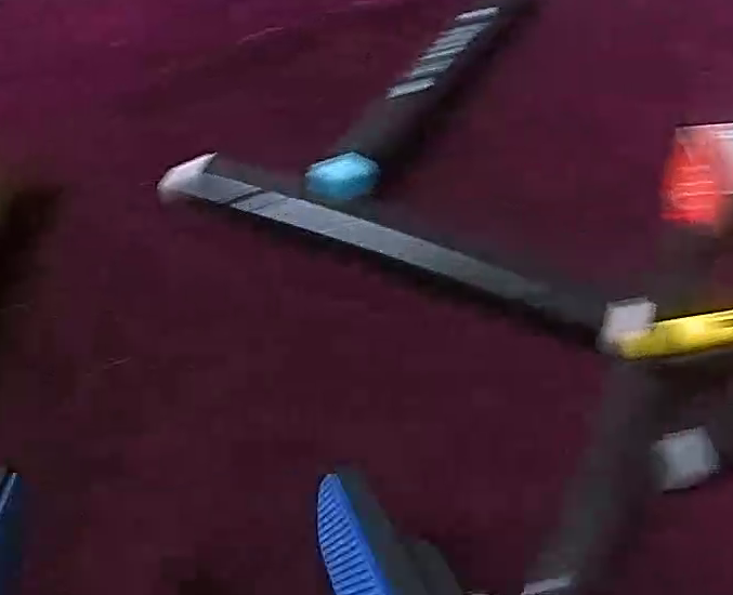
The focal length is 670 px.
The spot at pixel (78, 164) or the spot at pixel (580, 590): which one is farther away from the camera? The spot at pixel (78, 164).
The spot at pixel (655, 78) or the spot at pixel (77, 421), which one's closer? The spot at pixel (77, 421).
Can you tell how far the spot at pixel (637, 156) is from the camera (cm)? Approx. 21.8cm.
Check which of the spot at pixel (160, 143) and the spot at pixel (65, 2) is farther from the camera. The spot at pixel (65, 2).
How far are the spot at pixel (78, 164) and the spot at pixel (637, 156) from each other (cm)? Approx. 20.3cm.
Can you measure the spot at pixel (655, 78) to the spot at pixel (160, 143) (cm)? Approx. 19.8cm.
